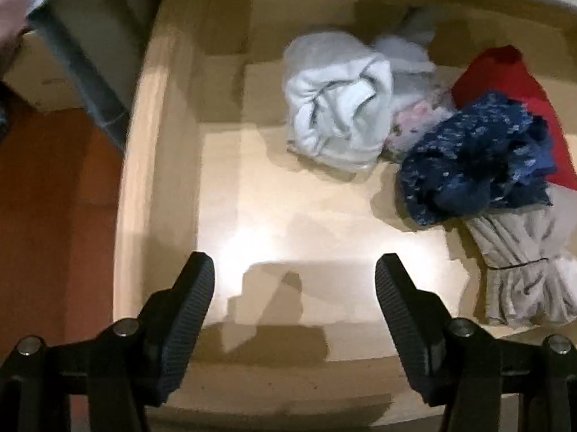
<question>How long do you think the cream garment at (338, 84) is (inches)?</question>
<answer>Approx. 3.2 inches</answer>
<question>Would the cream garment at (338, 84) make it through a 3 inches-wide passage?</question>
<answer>Yes</answer>
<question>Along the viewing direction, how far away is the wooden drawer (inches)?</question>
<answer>Approx. 7.8 inches</answer>
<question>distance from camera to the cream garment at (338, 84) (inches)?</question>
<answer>Approx. 7.2 inches</answer>
